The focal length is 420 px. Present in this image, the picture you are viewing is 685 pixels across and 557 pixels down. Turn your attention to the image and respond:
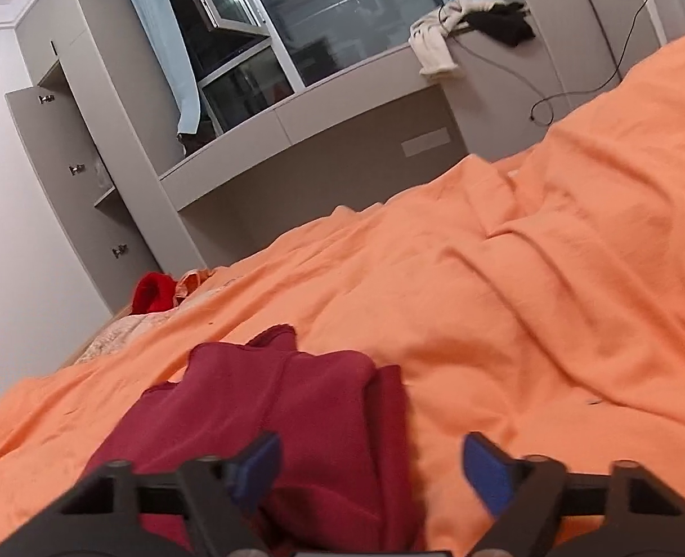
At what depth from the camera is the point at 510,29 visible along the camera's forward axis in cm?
131.6

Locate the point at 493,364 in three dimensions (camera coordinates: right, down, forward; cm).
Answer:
(9.2, 5.1, 23.8)

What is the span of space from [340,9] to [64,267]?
2.129m

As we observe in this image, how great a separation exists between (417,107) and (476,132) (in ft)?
2.043

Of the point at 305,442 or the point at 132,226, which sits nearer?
the point at 305,442

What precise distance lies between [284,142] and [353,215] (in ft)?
2.465

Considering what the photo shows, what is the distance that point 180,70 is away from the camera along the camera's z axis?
2.040 meters

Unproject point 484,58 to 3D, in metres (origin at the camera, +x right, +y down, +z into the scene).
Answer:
(0.533, -0.888, 1.412)

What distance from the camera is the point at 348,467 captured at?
0.543ft

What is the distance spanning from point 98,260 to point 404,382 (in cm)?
228.2

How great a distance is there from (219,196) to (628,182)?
2.335 m

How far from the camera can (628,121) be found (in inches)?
11.50

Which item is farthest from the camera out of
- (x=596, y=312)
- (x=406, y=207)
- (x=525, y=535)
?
(x=406, y=207)

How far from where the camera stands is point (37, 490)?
0.330m

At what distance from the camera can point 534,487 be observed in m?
0.072

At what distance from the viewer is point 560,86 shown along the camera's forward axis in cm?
137.4

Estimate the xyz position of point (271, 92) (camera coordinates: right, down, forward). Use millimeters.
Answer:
(-450, -1165, 2385)

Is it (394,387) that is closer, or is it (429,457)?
(429,457)

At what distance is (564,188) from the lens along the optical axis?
318 millimetres

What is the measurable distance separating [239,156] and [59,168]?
3.768 ft

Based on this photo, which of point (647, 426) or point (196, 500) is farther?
point (647, 426)

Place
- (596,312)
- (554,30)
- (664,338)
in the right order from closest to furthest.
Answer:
(664,338), (596,312), (554,30)

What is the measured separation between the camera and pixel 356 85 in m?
1.595
